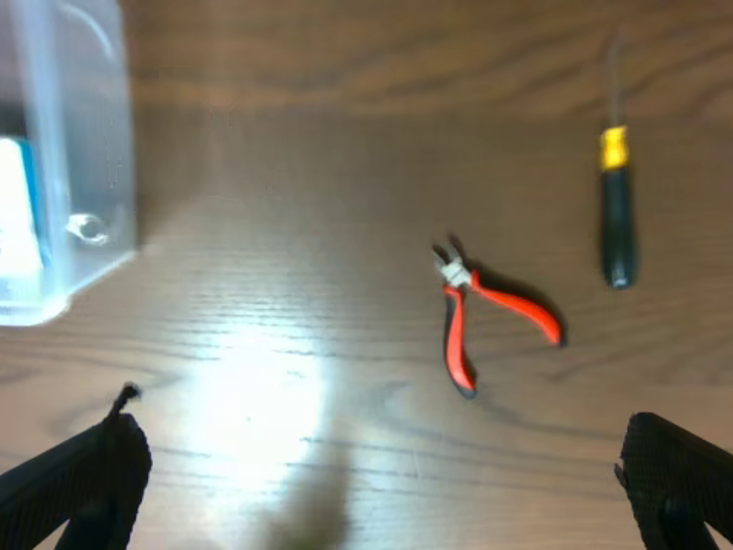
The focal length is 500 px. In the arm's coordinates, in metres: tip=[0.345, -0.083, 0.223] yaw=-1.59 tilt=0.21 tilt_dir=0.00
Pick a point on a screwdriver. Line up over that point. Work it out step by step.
Screwdriver: at (620, 260)
Spot straight below the gripper: (383, 249)
Gap right in the picture ≈ 0.146 m
Gap up in the picture ≈ -0.001 m
Picture right, in the arm's axes = (cos(yaw), sin(yaw)) = (cos(-1.59), sin(-1.59)) = (-0.019, -1.000)
Picture up, in the arm's axes = (-sin(yaw), cos(yaw)) = (1.000, -0.019)
Move = gap right × picture right + gap up × picture up = 0.146 × (-0.019, -1.000) + (-0.001) × (1.000, -0.019) = (-0.004, -0.146) m
Goal = tip + move = (0.345, -0.083) + (-0.004, -0.146) = (0.341, -0.229) m
Distance to move = √((-0.004)² + (-0.146)²) = 0.146 m
Lined up before moving (within 0.02 m)? 0.146 ≥ 0.02, so no
